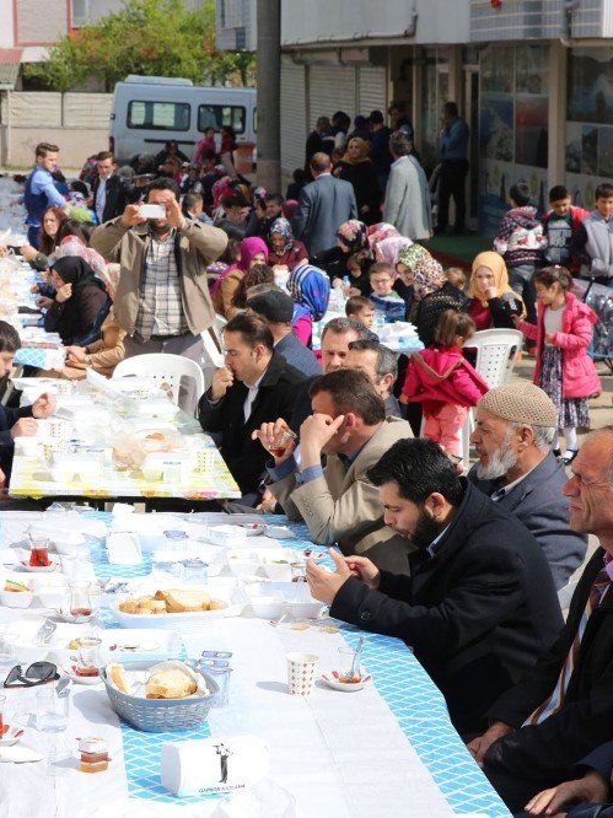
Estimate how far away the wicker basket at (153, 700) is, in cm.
365.6
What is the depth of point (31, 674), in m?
3.95
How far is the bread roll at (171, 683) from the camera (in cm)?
372.9
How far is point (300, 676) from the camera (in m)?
3.90
